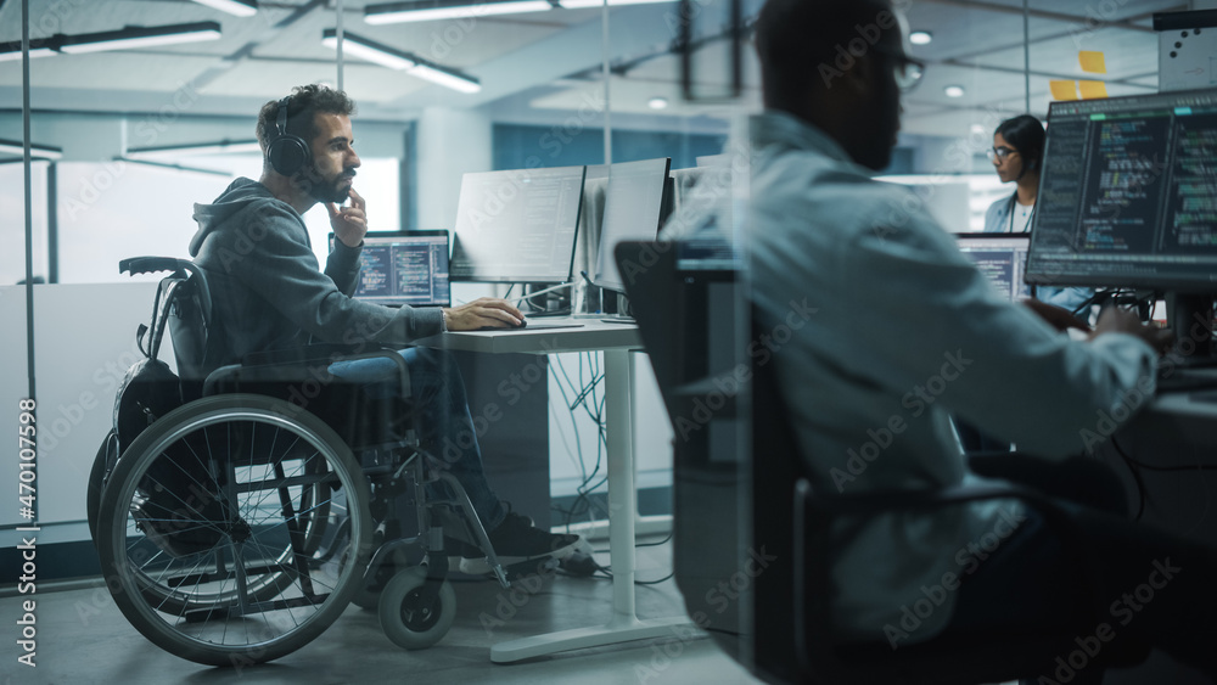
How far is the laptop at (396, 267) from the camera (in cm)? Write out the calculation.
Edge pixels: (360, 267), (449, 267)
Physical size ≈ 26.0 cm
Size in the image = 449 − 360 = 89 px
Focal length ≈ 990 px
Depth = focal length × physical size / size in the image = 990 × 26.0 / 89 = 289.2 cm
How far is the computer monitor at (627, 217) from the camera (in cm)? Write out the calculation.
Edge pixels: (642, 160), (619, 292)
Physical size ≈ 33.8 cm
Size in the image = √((642 − 619)² + (292 − 160)²) = 134 px
Depth = focal length × physical size / size in the image = 990 × 33.8 / 134 = 249.7 cm
